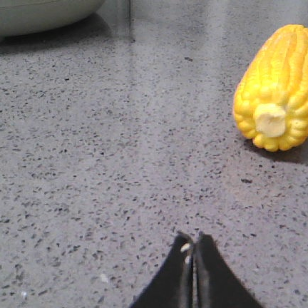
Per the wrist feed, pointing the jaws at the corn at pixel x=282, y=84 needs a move up.
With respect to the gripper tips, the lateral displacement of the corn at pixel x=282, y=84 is 0.048 m to the right.
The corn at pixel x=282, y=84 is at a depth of 0.192 m.
